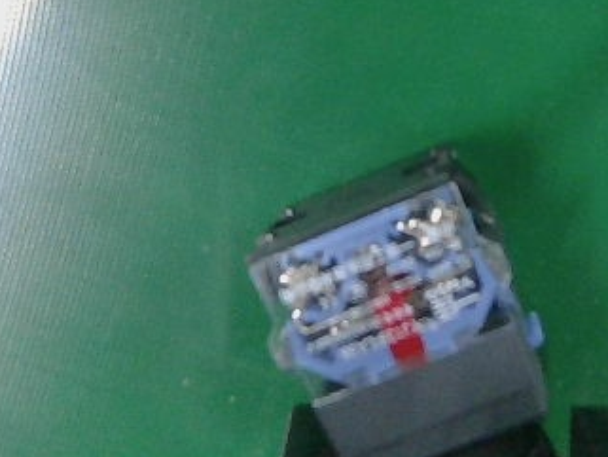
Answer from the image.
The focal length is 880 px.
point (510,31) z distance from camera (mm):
135
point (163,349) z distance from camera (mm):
162
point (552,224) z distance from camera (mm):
145
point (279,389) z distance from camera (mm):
161
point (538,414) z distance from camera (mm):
134
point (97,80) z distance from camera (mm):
147
